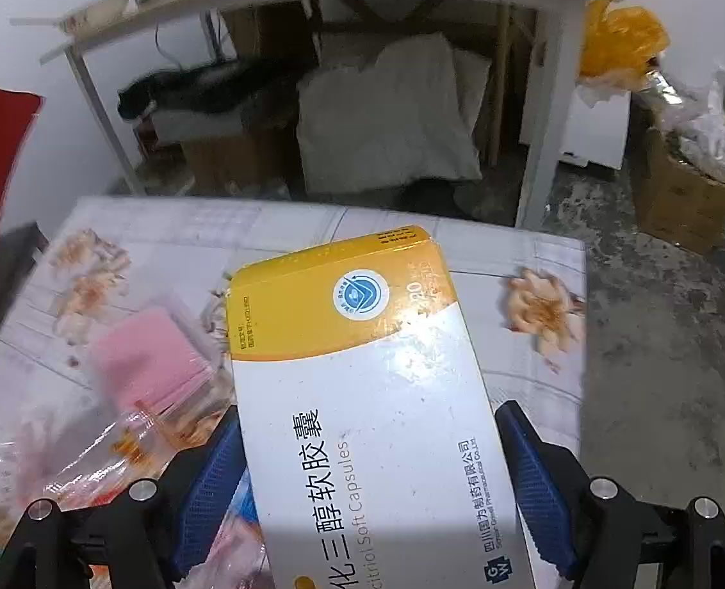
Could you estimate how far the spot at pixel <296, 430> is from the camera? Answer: 4.0 in
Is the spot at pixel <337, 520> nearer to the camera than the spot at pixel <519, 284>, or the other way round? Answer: the spot at pixel <337, 520>
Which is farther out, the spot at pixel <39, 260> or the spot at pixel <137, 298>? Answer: the spot at pixel <39, 260>
